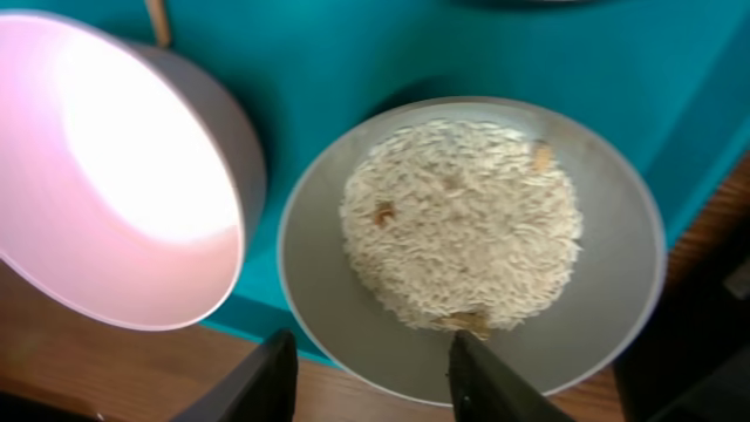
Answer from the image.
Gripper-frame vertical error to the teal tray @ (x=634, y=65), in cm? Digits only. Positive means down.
-6.2

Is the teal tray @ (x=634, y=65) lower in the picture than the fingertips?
no

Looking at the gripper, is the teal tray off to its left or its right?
right

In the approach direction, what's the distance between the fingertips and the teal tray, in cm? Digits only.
6.9

